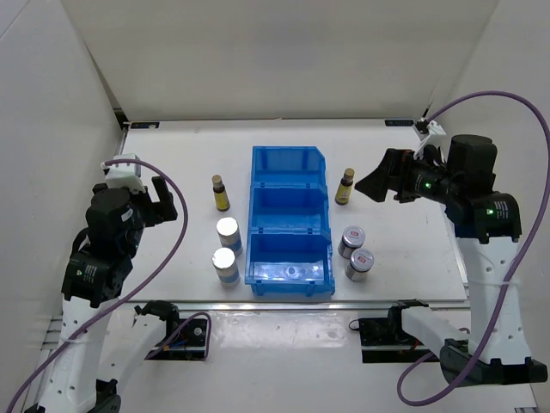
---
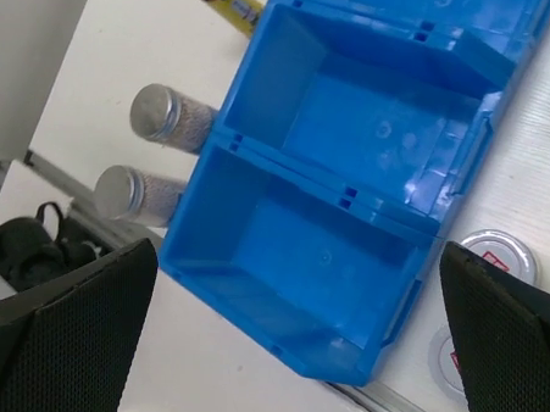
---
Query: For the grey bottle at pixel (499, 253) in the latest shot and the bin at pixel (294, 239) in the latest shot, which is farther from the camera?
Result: bin
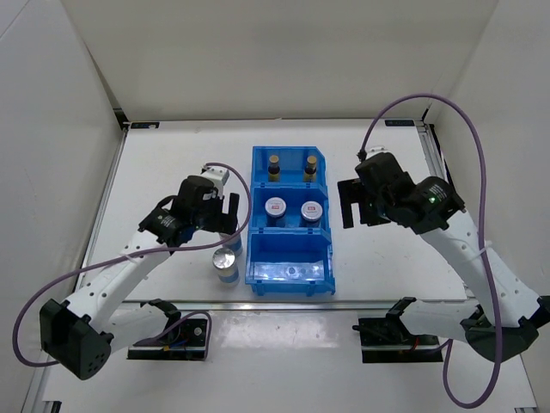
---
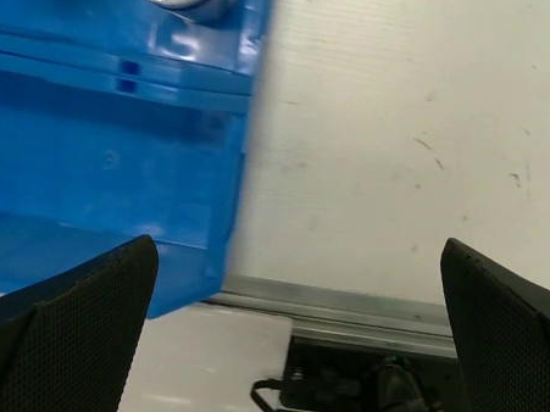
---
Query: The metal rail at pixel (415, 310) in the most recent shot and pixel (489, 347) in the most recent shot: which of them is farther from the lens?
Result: metal rail at pixel (415, 310) in the most recent shot
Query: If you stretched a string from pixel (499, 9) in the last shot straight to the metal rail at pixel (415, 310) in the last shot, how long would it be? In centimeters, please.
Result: 26.6
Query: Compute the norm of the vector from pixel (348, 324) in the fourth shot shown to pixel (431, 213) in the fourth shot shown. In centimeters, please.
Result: 12.8
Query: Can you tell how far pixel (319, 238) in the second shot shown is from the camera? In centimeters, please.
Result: 52.9
